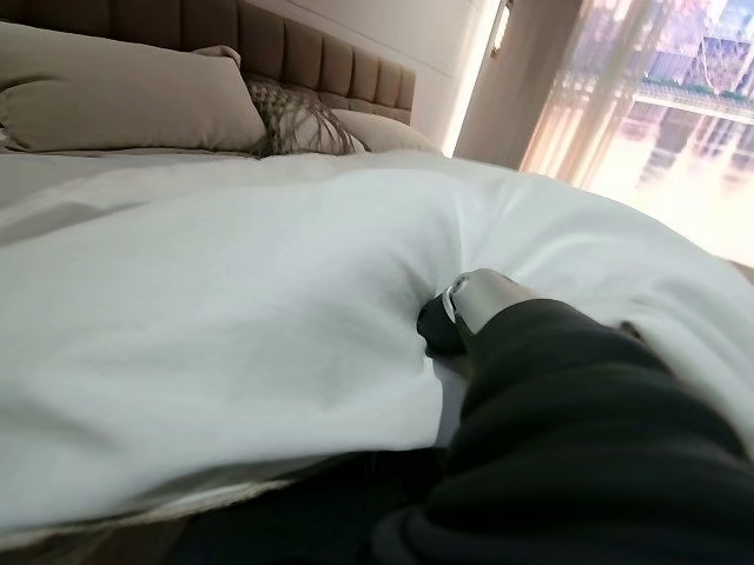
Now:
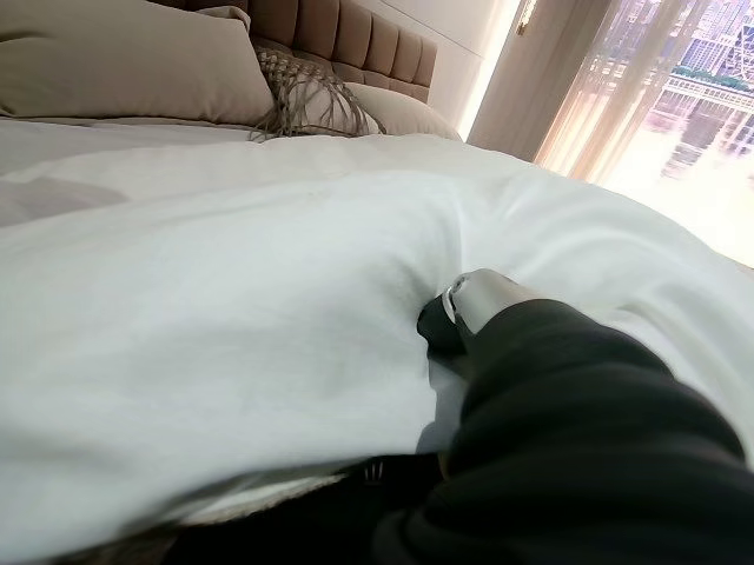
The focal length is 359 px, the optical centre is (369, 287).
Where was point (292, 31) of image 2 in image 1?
[280, 66]
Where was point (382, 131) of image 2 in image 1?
[367, 150]
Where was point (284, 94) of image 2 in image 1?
[275, 122]
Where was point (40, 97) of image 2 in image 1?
[53, 133]
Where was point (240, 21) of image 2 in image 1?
[231, 59]
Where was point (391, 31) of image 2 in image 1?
[372, 61]
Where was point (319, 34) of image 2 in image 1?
[305, 67]
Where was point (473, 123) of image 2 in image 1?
[456, 142]
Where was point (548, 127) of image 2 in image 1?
[528, 142]
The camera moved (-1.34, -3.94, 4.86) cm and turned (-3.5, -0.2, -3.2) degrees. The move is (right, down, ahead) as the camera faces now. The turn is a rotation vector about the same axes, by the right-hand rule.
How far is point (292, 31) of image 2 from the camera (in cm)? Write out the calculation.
In image 1: (280, 66)
Lens distortion: small
Corrected for the turn = (280, 66) rotated by (3.5, 0.2, 3.2) degrees = (291, 30)
Disparity in x = 291 - 292 = -1 px, too small to triangulate
Estimated depth ≈ 122.9 cm
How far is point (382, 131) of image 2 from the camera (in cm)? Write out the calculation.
In image 1: (367, 150)
Lens distortion: small
Corrected for the turn = (367, 150) rotated by (3.5, 0.2, 3.2) degrees = (377, 124)
Disparity in y = 124 - 131 = -7 px, too small to triangulate
Estimated depth ≈ 122.6 cm
